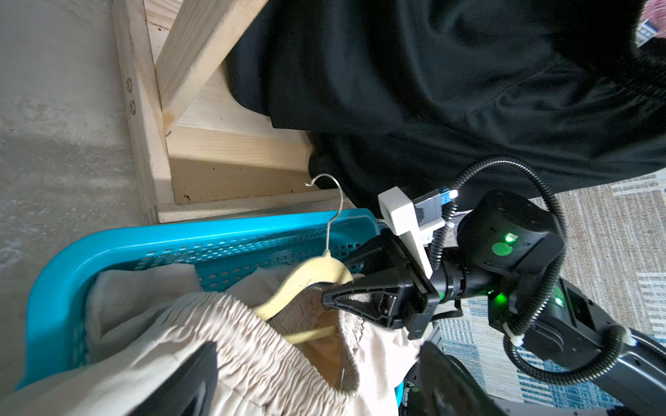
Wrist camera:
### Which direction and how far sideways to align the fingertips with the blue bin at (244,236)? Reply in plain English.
Lining my fingers up with the blue bin takes a sideways move of 6.6 cm to the left.

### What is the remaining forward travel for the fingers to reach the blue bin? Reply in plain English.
In the pointing direction, the distance still to close between the jaws and the blue bin is 10.2 cm.

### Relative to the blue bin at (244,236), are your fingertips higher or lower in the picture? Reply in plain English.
In the picture, the fingertips appear lower than the blue bin at (244,236).

